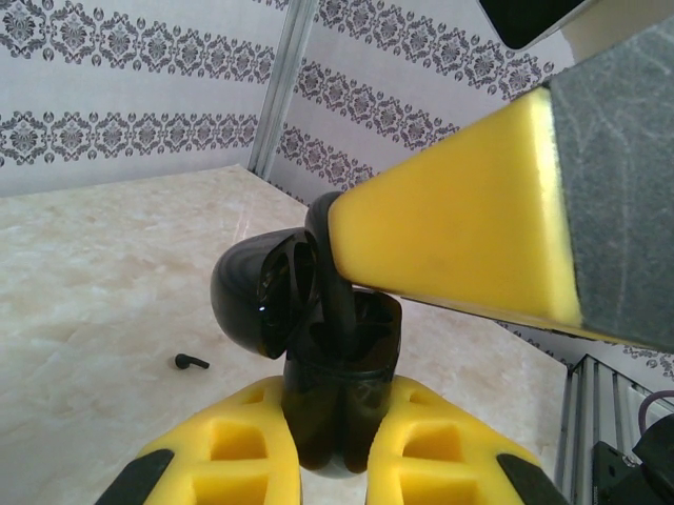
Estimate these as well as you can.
Question: Where along the depth axis is the spot at pixel (493, 40), counting from the camera, in cm? Just the number.
Answer: 63.2

Question: More than 100 cm between the camera and the spot at pixel (17, 300)? Reply YES or NO.
Answer: NO

Question: At what distance from the camera does the spot at pixel (81, 480) appear, in cm? Just the number.
Answer: 28.8

Question: Estimate the camera's range to the spot at pixel (52, 250). (in cm) Just the number.
Answer: 46.9

Question: How far from the camera would you say the spot at pixel (509, 390) is, in cm? Just the number.
Answer: 53.4

Question: What distance is the spot at pixel (488, 130) from the camera at, in cm? Just the number.
Answer: 6.0

